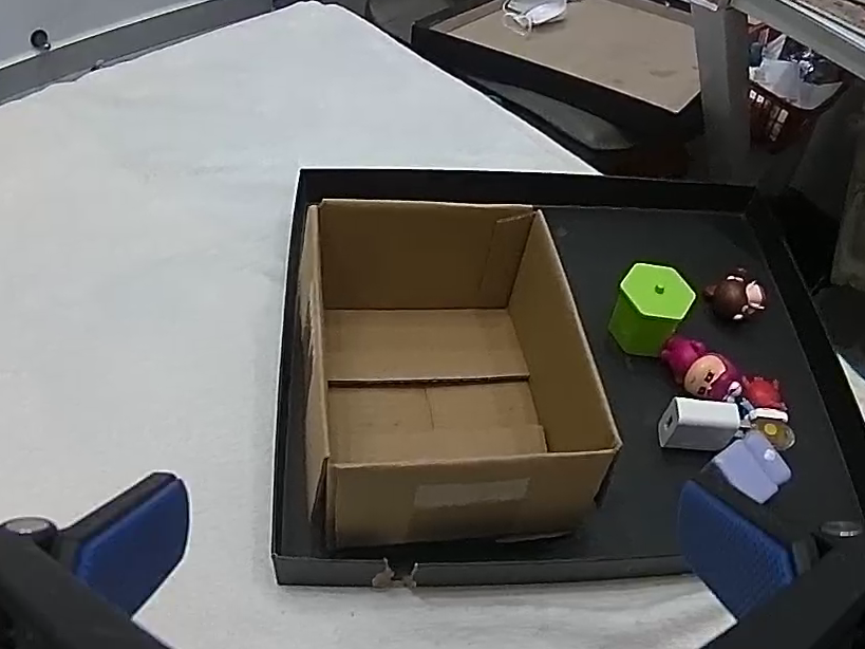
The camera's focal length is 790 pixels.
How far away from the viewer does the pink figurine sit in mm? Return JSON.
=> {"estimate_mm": 527}
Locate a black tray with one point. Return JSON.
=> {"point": [807, 333]}
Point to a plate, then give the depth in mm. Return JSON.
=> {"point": null, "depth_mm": null}
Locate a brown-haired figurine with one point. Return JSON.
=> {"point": [737, 296]}
